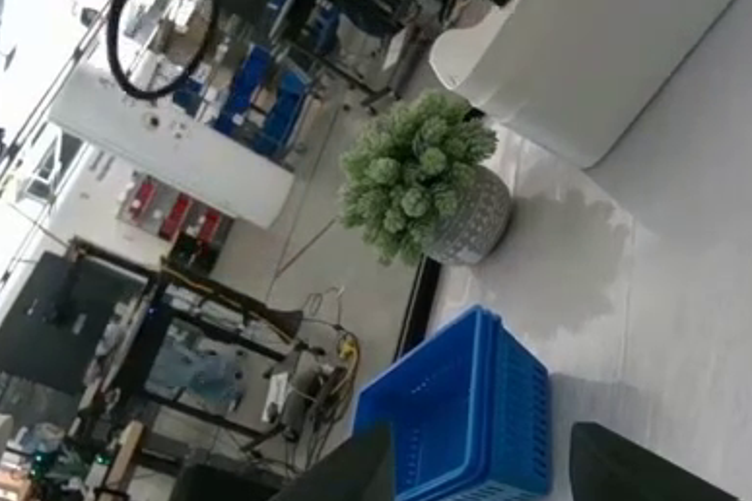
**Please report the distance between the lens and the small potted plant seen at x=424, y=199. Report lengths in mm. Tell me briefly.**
The camera is separated from the small potted plant seen at x=424, y=199 by 492mm.

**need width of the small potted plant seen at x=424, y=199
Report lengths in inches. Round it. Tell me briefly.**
The small potted plant seen at x=424, y=199 measures 5in across.

